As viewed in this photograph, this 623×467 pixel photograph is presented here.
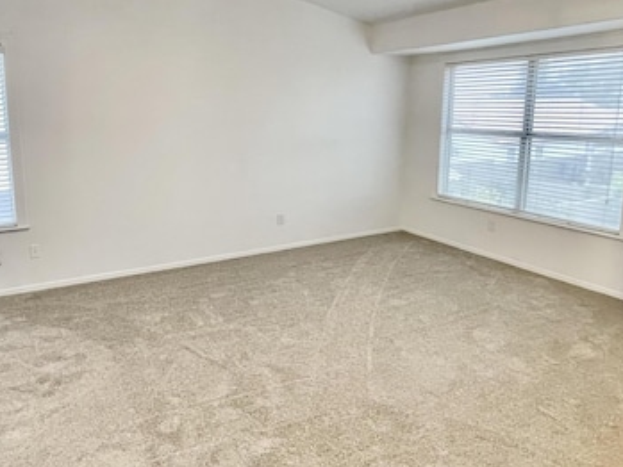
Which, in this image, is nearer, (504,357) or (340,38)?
(504,357)

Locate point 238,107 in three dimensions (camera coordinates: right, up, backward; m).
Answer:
(-0.71, 1.19, -4.48)

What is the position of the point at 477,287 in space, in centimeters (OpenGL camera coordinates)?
(131, -41, -427)

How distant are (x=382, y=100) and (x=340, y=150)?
79 centimetres

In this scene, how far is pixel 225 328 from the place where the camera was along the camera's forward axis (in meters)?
3.33

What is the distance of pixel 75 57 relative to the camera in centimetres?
353

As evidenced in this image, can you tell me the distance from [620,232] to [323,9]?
10.5 feet

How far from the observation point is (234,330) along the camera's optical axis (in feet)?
10.9

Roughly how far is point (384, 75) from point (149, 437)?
444 cm

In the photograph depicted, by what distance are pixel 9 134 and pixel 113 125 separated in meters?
0.78

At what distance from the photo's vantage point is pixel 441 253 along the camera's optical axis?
5.16m

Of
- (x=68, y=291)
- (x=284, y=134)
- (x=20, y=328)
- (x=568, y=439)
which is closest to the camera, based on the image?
(x=568, y=439)

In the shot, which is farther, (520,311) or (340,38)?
(340,38)

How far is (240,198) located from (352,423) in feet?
8.86

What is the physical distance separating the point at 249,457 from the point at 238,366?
2.39 feet

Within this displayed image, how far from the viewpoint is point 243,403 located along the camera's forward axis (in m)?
2.56

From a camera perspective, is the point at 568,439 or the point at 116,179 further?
the point at 116,179

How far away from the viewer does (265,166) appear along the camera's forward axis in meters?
4.80

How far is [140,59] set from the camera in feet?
12.6

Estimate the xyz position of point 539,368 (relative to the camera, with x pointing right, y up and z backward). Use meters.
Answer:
(1.26, -0.74, -3.08)

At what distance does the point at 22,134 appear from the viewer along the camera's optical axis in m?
3.44

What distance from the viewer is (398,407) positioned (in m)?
2.63

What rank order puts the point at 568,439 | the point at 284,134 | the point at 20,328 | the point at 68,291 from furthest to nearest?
1. the point at 284,134
2. the point at 68,291
3. the point at 20,328
4. the point at 568,439
